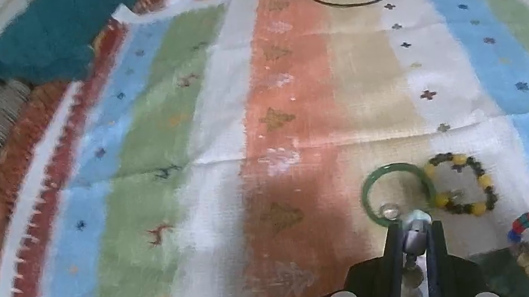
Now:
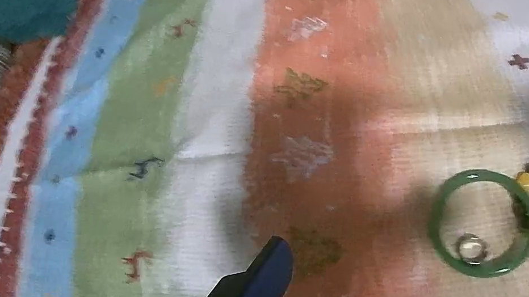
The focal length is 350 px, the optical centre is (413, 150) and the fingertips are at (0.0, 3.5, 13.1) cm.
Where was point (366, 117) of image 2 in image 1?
[320, 135]
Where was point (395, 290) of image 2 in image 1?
[339, 237]
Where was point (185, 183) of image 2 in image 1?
[199, 179]
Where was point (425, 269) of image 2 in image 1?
[358, 224]
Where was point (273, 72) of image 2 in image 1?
[258, 109]
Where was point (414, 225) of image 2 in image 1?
[351, 199]
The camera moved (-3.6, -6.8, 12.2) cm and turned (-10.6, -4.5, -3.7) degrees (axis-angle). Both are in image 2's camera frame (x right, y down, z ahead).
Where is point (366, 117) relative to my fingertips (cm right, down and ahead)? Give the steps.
Same point in image 1: (320, 135)
Lens distortion: small
Without the rotation = (320, 135) rotated by (10.6, 4.5, 3.7) degrees = (350, 64)
Parallax in y = 64 − 117 = -53 px
Pixels from centre = 64 − 150 = -86 px
Depth = (focal length × move down − pixels from centre × move ahead) ÷ parallax = (350 × (-6.8) − (-86) × 12.2) ÷ (-53) = (-2380 − (-1049.2)) ÷ (-53) = -1330.8 ÷ (-53) = 25.1 cm
Right of the camera = (x − centre x) × depth ÷ focal length = (366 − 413) × 25.1 ÷ 350 = -3.4 cm
Down from the camera = (y − centre y) × depth ÷ focal length = (117 − 150) × 25.1 ÷ 350 = -2.4 cm
Offset = (right, down, depth) − fingertips = (-3.4, -2.4, 25.1) − (0.0, 3.5, 13.1) = (-3.4, -5.9, 12.0) cm
Would closing now pinch that exact spot? no
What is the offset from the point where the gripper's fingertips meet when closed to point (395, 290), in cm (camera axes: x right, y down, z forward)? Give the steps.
Same point in image 1: (339, 237)
Lens distortion: small
Without the rotation = (339, 237) rotated by (10.6, 4.5, 3.7) degrees = (366, 166)
Parallax in y = 166 − 290 = -124 px
Pixels from centre = 166 − 150 = 16 px
Depth = (focal length × move down − pixels from centre × move ahead) ÷ parallax = (350 × (-6.8) − 16 × 12.2) ÷ (-124) = (-2380 − 195.2) ÷ (-124) = -2575.2 ÷ (-124) = 20.8 cm
Right of the camera ≈ -1.1 cm
Down from the camera ≈ 8.9 cm
Offset = (right, down, depth) − fingertips = (-1.1, 8.9, 20.8) − (0.0, 3.5, 13.1) = (-1.1, 5.4, 7.7) cm
Would closing now pinch that exact spot? no
